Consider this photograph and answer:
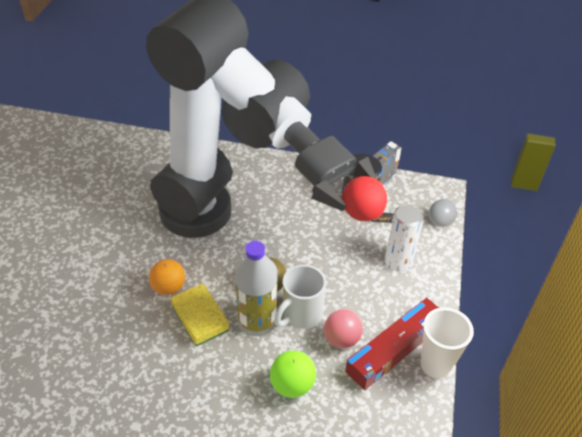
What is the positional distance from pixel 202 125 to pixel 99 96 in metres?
1.833

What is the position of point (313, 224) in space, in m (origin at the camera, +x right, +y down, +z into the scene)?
(0.045, 0.012, 1.355)

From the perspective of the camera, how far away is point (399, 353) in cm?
111.4

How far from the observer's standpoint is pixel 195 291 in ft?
3.942

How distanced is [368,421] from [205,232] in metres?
0.480

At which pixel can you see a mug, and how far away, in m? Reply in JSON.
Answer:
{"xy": [301, 307], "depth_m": 1.138}

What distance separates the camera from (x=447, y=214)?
1317 millimetres

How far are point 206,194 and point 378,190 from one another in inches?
14.00

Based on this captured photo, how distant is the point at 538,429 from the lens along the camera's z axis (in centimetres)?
147.6

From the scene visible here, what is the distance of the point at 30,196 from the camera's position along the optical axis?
1391 millimetres

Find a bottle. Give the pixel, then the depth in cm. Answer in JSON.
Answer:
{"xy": [255, 291], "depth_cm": 107.9}

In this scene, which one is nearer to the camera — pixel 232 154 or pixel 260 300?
pixel 260 300

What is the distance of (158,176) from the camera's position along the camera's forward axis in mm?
1245

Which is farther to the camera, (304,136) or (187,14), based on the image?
(304,136)

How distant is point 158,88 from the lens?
2872 millimetres

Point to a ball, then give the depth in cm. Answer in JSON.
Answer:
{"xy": [443, 212], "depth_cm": 131.7}

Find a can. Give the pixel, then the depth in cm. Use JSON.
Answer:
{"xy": [403, 238], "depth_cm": 120.3}

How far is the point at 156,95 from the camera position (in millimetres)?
2841

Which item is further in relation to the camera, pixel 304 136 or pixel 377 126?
pixel 377 126

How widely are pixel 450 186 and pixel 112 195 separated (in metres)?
0.709

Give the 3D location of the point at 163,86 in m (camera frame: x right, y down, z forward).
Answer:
(-0.541, -0.561, 2.886)
